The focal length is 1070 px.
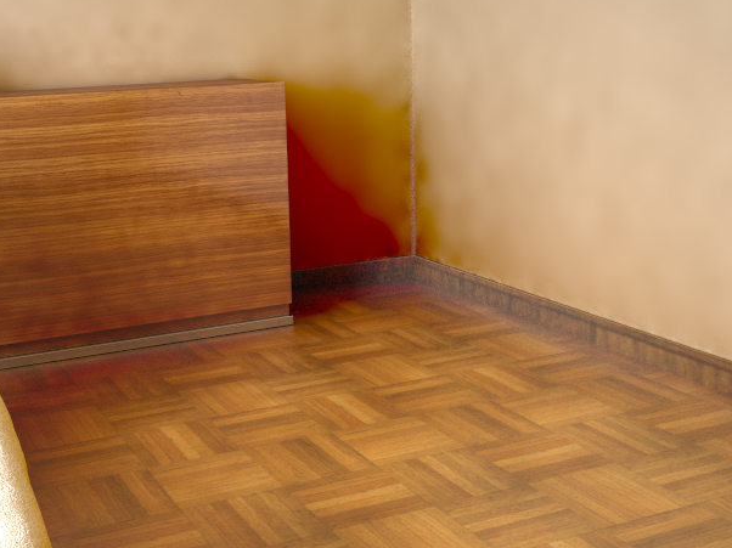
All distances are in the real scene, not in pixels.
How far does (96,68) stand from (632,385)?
2.17 meters

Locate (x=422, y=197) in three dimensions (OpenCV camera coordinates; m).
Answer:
(0.24, -0.33, 4.58)

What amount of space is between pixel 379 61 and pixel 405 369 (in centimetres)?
154

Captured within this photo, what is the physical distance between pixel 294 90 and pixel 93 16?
2.85ft

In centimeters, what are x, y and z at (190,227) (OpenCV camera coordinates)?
(-61, -16, 371)

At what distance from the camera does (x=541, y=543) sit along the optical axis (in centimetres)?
233

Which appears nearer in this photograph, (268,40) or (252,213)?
(252,213)

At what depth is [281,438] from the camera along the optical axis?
290 cm

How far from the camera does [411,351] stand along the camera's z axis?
144 inches

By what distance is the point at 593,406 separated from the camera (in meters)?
3.13

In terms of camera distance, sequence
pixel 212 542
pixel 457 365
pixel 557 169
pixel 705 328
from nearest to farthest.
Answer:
pixel 212 542
pixel 705 328
pixel 457 365
pixel 557 169

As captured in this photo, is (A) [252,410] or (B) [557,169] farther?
(B) [557,169]

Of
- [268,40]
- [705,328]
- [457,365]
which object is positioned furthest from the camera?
[268,40]

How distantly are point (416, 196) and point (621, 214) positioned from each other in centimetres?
126

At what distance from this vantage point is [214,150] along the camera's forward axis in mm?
3698

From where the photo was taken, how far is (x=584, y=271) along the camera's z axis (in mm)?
3731

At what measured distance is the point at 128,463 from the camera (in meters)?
2.74

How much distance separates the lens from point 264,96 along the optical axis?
3.75 meters

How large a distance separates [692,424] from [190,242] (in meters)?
1.73

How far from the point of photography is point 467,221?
14.1ft

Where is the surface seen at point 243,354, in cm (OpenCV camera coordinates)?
(-42, 27, 364)

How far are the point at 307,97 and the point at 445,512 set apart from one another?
2.26 m

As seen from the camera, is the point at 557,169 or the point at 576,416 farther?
the point at 557,169
